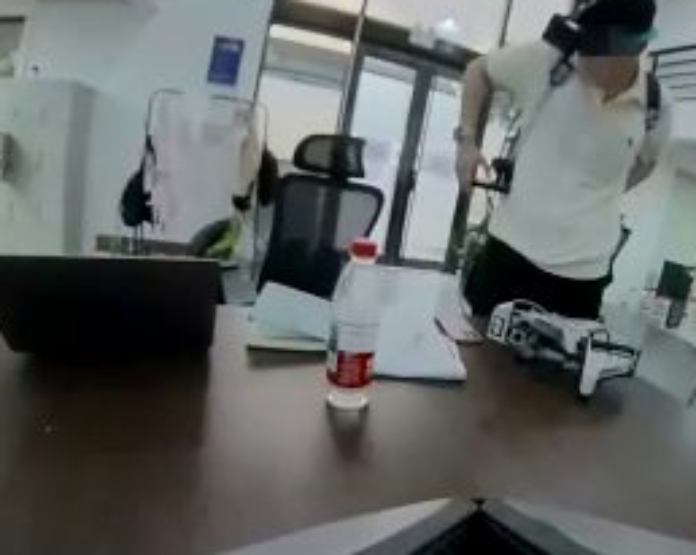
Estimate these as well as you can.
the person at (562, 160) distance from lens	865mm.
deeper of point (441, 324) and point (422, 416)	Point (441, 324).
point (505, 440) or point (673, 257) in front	Point (505, 440).
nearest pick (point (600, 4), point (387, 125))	Point (600, 4).
